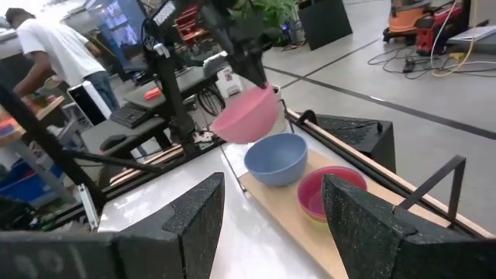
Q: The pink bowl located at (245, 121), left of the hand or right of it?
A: Left.
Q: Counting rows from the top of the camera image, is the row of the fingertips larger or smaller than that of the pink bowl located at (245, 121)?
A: Larger.
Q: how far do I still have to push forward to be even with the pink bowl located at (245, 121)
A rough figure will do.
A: ~35 cm.
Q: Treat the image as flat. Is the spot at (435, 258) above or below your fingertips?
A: Below.
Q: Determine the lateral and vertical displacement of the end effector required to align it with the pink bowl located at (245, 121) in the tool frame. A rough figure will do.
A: Left: 2 cm, down: 7 cm.
